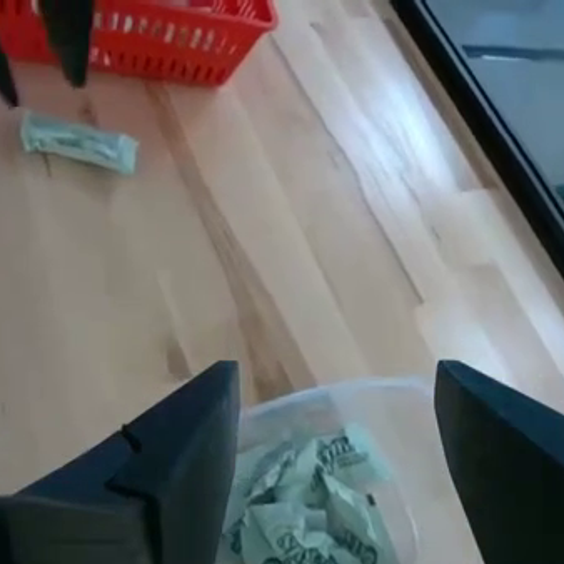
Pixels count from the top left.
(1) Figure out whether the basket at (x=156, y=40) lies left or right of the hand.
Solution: left
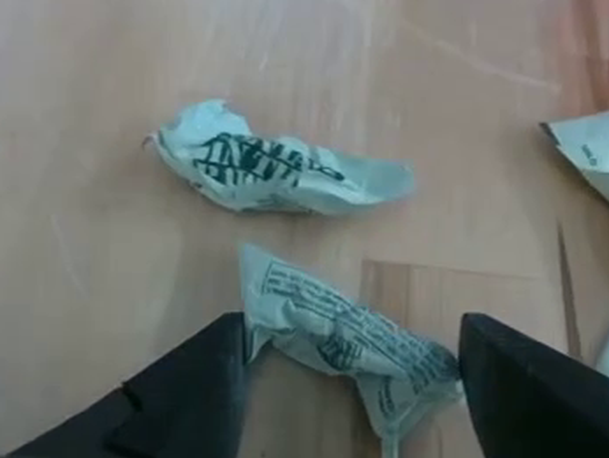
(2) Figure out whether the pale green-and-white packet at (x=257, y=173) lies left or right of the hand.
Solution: left
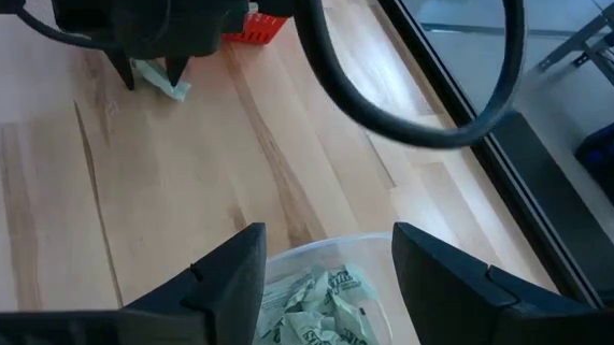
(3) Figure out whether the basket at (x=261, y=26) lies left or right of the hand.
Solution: left
